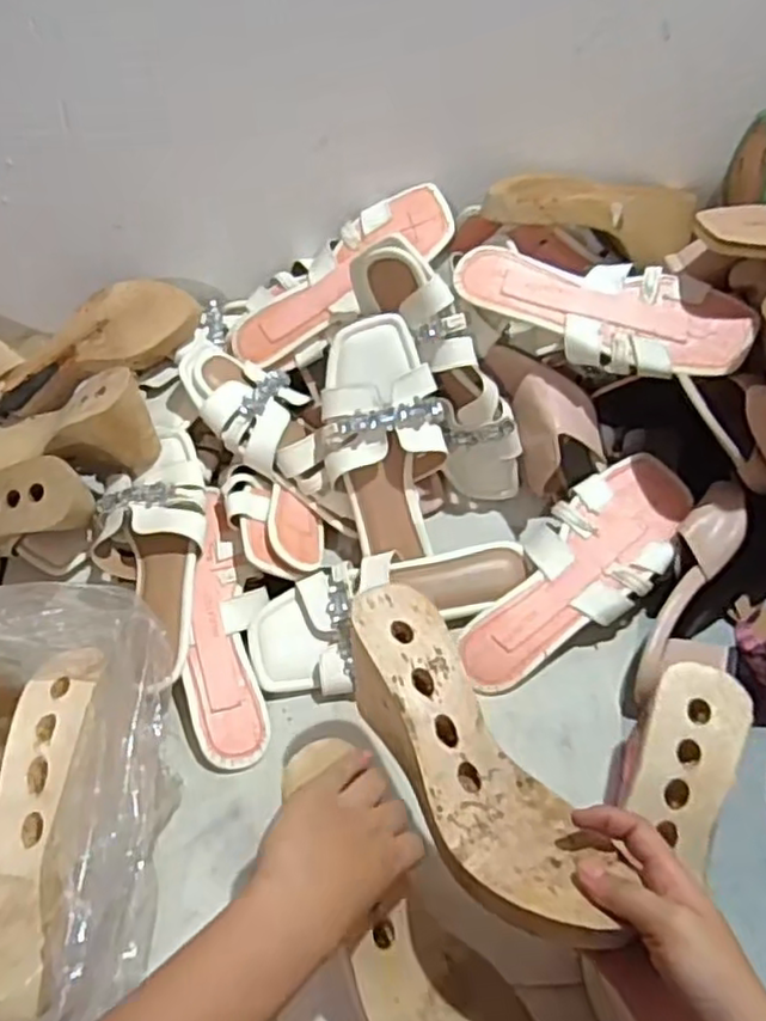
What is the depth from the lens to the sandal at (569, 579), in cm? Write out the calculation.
Edge pixels: (461, 658), (686, 485)
Real size parallel to the image plane ≈ 23.8 cm
Apparent size = √((686 - 461)² + (658 - 485)²) = 284 px
Focal length ≈ 790 px
Depth = focal length × real size / apparent size = 790 × 23.8 / 284 = 66.2 cm
